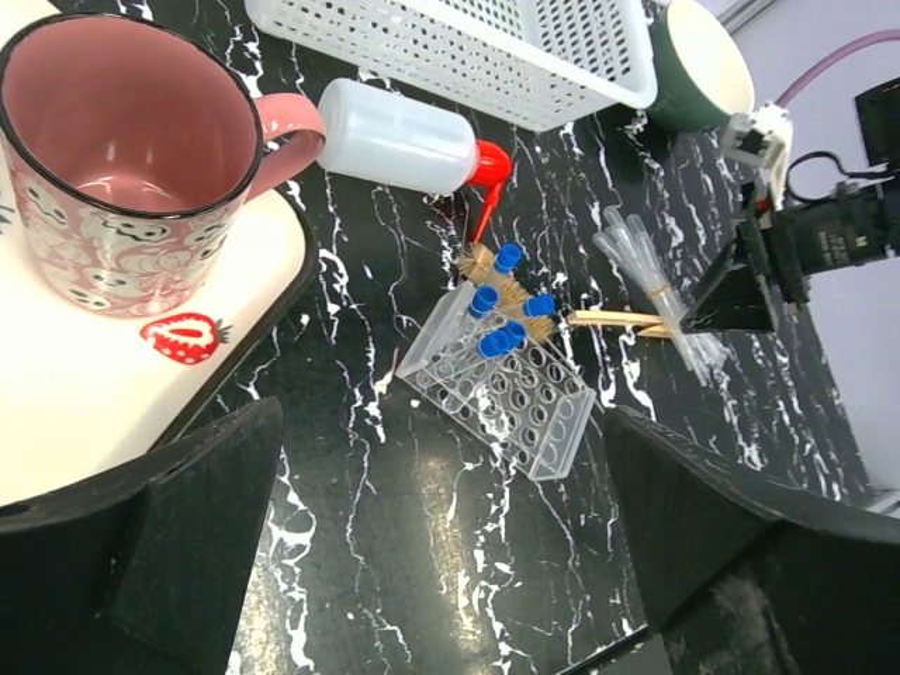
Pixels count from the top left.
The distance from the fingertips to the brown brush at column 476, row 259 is 11 inches.
